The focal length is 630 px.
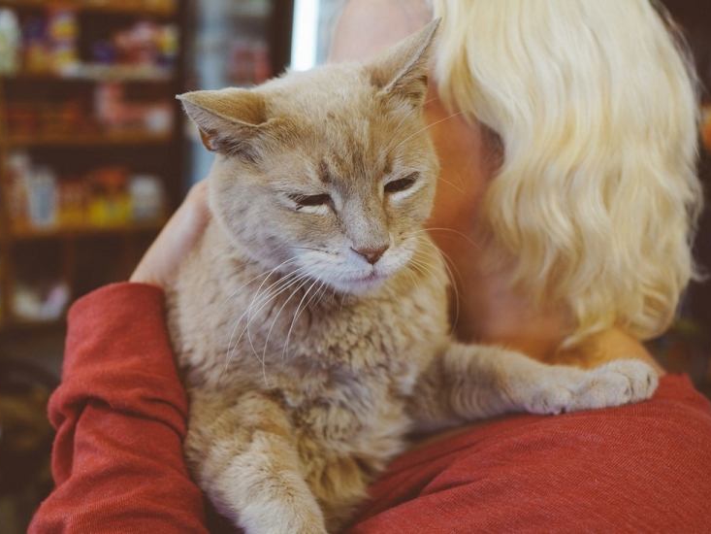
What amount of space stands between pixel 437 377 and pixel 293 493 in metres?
0.34

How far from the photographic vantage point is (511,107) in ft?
3.26

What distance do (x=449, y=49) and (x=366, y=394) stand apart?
0.55 metres

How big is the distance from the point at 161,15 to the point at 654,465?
3591 millimetres

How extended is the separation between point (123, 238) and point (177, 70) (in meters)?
1.03

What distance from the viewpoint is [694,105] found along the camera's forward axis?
1176 millimetres

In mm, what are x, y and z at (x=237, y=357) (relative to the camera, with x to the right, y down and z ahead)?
(-172, 132, 912)

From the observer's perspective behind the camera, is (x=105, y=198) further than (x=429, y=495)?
Yes

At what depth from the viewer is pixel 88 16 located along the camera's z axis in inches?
135

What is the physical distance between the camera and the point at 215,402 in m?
0.92

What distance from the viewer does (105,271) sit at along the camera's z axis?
3.70 meters

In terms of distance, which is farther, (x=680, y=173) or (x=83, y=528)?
(x=680, y=173)

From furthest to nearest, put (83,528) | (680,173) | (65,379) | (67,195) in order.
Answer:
(67,195) → (680,173) → (65,379) → (83,528)

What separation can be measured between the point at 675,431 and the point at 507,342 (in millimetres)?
382

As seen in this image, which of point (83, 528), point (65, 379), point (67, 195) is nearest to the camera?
point (83, 528)

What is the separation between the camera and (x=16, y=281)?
351 cm

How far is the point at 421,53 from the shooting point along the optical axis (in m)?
0.87

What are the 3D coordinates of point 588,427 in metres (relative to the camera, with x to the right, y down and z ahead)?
(0.30, 0.21, 0.84)

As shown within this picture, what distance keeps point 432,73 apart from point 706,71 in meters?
2.62

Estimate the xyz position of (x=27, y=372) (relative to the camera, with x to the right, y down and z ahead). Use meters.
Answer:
(-1.41, 0.45, 2.69)

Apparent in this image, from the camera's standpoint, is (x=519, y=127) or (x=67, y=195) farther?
(x=67, y=195)

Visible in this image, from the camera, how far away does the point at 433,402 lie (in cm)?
107

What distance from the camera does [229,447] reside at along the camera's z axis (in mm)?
876
